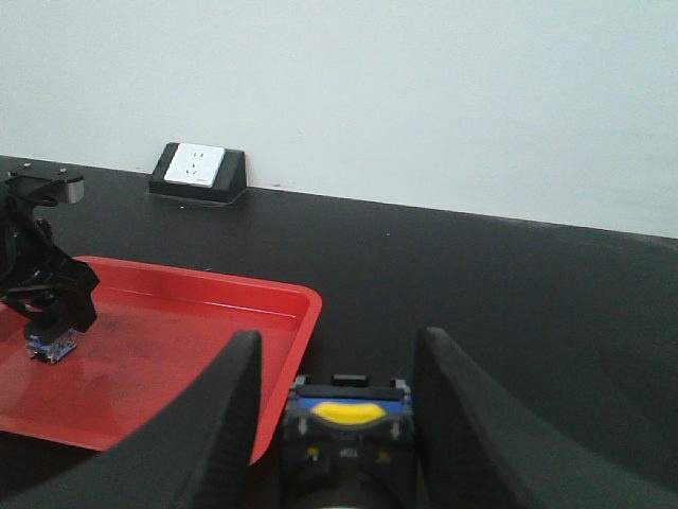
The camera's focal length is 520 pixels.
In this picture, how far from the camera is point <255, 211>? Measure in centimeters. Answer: 88.1 centimeters
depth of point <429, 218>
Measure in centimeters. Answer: 89.0 centimeters
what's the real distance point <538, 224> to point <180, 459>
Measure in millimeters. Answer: 905 millimeters
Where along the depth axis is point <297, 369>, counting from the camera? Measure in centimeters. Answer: 49.2 centimeters
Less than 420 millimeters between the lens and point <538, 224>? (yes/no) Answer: No
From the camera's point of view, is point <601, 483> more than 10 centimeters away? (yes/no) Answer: No
